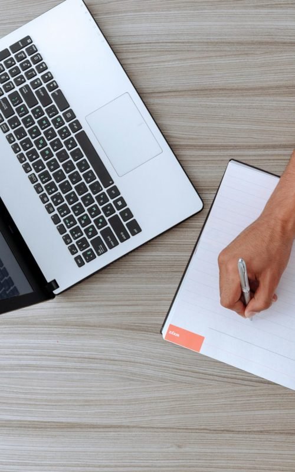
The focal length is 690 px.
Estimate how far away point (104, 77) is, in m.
0.997
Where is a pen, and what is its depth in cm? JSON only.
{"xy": [244, 281], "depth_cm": 88.9}
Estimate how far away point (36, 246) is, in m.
0.990
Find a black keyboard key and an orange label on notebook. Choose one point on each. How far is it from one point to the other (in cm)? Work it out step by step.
Black keyboard key: pixel (94, 159), depth ≈ 98.4 cm
Orange label on notebook: pixel (184, 338), depth ≈ 96.2 cm
Gap in the image plane ≈ 28.3 cm
Depth gap = 98.4 − 96.2 = 2.2 cm
Distance = √(gap in the image plane² + depth gap²) = √(28.3² + 2.2²) = 28.4 cm
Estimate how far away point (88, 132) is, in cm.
99.2
